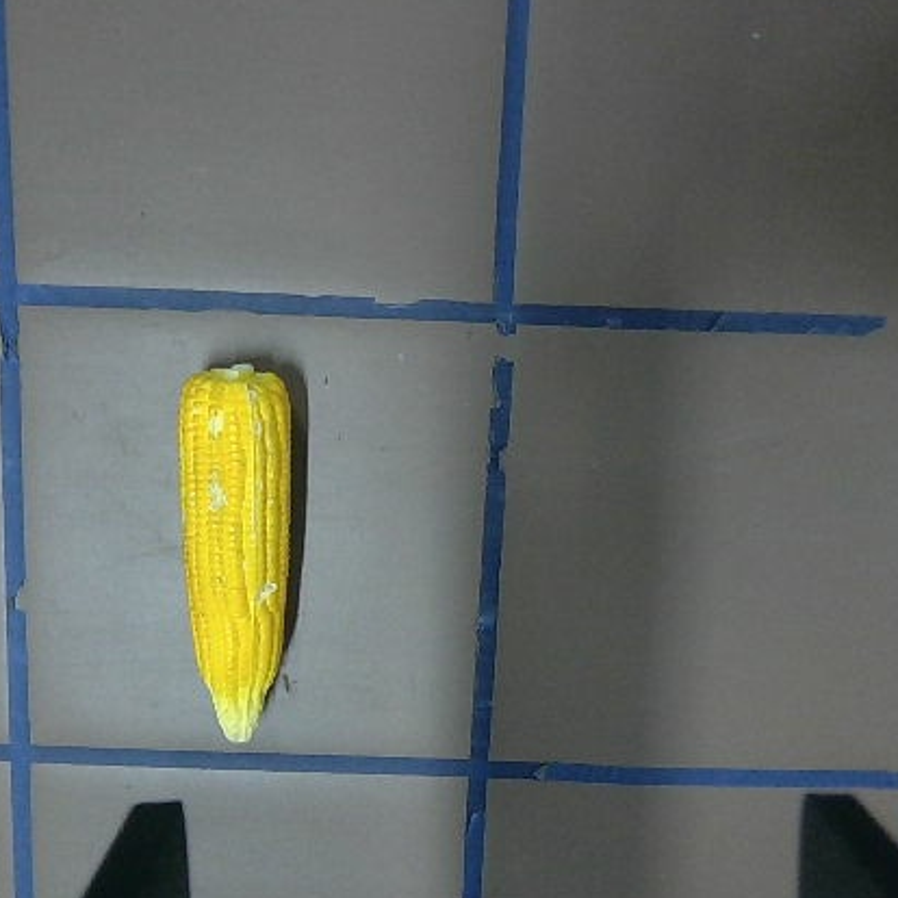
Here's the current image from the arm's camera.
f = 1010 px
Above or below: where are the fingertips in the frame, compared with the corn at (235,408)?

Below.

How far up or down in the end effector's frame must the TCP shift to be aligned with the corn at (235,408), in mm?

Up by 48 mm.

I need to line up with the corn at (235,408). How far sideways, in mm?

Left by 91 mm.

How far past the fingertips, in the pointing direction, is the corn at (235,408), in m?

~0.290 m.

